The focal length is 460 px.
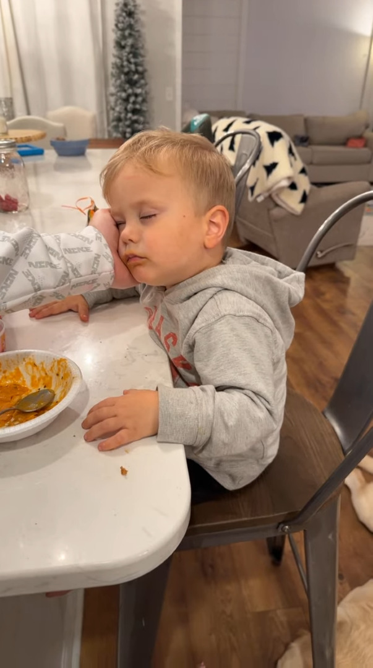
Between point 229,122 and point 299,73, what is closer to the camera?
point 229,122

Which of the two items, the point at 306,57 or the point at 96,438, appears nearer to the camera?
the point at 96,438

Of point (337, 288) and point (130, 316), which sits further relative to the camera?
point (337, 288)

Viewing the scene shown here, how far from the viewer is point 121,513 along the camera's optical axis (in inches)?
15.8

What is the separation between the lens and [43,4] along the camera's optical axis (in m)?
4.02

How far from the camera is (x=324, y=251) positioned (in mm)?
3008

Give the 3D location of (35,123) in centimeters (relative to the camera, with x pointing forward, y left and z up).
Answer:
(297, 97, 136)

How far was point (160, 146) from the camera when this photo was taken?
0.63 metres

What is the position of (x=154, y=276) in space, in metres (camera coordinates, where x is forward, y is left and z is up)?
(0.65, 0.04, 0.08)

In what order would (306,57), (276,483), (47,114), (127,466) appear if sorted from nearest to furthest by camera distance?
(127,466) < (276,483) < (47,114) < (306,57)

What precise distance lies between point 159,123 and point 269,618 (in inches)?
180

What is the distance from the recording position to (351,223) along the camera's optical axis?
2994 millimetres

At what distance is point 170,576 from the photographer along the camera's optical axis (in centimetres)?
120

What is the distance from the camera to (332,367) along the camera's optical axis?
2113 mm

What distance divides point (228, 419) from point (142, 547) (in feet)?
0.69

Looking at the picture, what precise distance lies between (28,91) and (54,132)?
63.0 inches

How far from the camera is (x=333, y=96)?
568cm

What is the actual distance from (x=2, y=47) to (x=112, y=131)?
44.5 inches

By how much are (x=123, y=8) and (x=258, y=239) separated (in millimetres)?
2520

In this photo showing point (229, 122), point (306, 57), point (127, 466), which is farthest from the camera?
point (306, 57)

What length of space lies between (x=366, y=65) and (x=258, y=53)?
1395 millimetres

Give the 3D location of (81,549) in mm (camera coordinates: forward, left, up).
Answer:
(369, 84, -173)

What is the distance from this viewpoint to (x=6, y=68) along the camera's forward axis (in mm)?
4094
